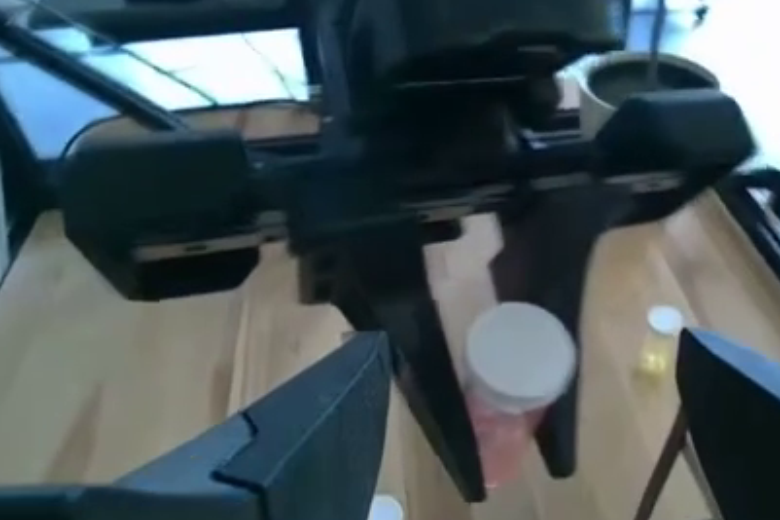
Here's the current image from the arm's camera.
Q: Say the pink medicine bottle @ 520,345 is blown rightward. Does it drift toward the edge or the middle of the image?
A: the edge
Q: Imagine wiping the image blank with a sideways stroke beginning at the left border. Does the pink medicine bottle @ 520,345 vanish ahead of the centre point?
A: no
